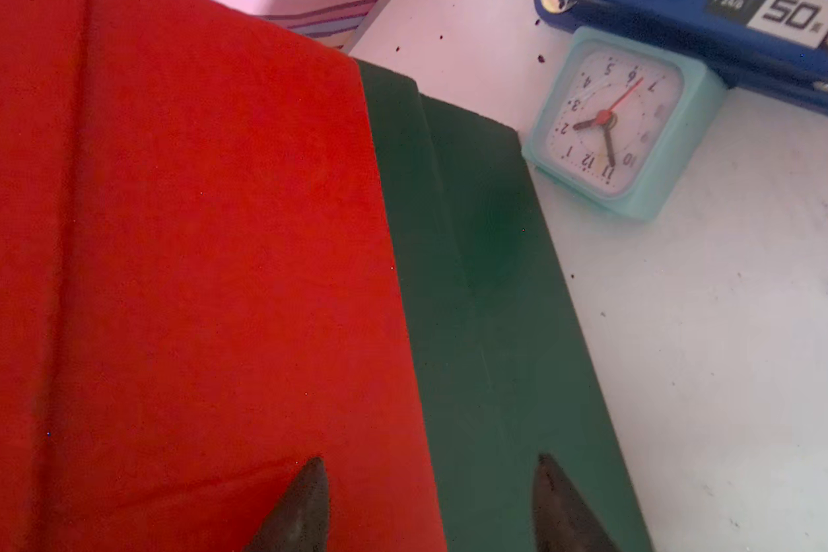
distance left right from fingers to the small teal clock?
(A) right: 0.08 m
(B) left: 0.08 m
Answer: (A)
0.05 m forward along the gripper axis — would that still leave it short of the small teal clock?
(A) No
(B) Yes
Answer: (B)
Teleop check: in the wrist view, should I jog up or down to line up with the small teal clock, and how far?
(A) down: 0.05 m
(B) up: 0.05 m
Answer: (B)
